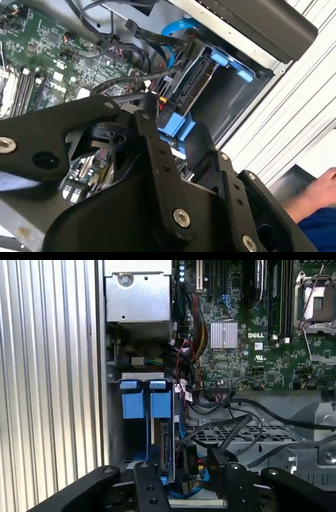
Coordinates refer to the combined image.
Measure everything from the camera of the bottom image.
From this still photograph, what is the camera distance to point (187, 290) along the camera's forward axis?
274 millimetres

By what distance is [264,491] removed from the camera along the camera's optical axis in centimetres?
10.1

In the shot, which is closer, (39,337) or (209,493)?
(209,493)

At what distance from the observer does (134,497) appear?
99 mm

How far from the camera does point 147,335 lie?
0.278 metres

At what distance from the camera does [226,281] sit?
0.334 m

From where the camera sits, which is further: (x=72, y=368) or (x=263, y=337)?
(x=72, y=368)

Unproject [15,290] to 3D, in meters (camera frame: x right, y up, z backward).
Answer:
(-0.266, 0.172, -0.361)

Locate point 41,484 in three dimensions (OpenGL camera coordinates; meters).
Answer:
(-0.236, -0.178, -0.385)

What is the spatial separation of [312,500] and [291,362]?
0.315m

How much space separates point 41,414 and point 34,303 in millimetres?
198

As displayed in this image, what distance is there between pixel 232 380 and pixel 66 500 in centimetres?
31.4

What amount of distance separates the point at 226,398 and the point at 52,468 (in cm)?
34.2

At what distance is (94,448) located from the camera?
38.3 centimetres

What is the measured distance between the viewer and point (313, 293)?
0.333m

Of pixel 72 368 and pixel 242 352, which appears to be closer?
pixel 242 352

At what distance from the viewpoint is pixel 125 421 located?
304mm
